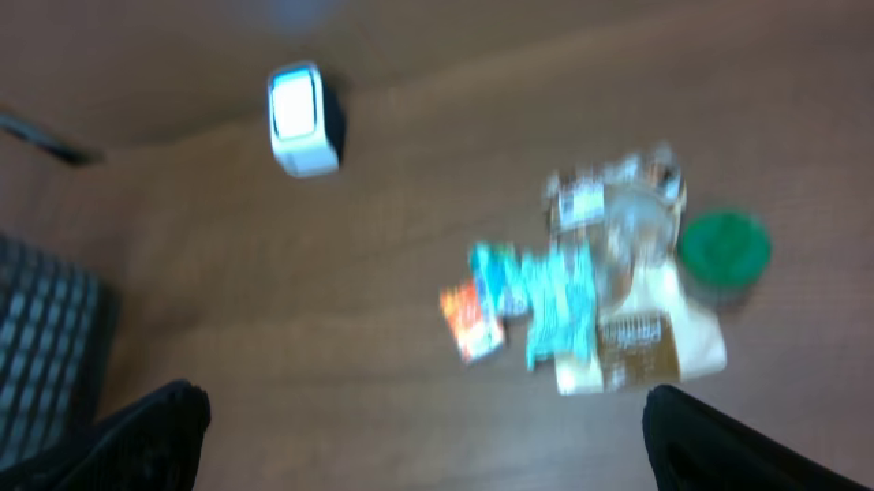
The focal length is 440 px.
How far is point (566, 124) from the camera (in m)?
0.561
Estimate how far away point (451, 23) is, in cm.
61.6
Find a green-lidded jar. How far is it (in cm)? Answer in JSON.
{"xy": [724, 239], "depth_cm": 36.8}
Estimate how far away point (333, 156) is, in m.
0.644
